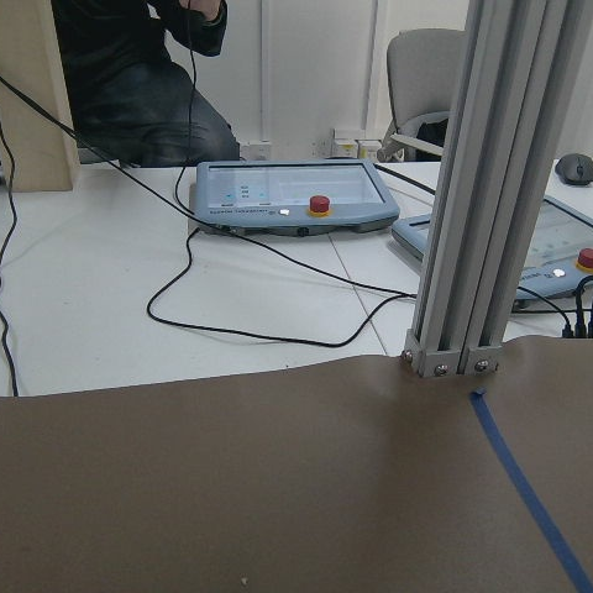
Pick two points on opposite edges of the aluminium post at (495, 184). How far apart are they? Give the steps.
True size ~ 6.7 cm
Opposite edges: (440, 169), (542, 197)
Size in the image = sqrt((542 - 440)**2 + (197 - 169)**2) = 106 px
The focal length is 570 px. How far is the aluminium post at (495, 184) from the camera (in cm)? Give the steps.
Distance from the camera = focal length * true size / size in the image = 570 * 6.7 / 106 = 36.0 cm
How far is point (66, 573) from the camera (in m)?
0.283
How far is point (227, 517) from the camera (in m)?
0.316
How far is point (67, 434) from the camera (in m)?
0.359
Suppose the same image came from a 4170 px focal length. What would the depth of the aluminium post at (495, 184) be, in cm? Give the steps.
Distance from the camera = focal length * true size / size in the image = 4170 * 6.7 / 106 = 263.6 cm
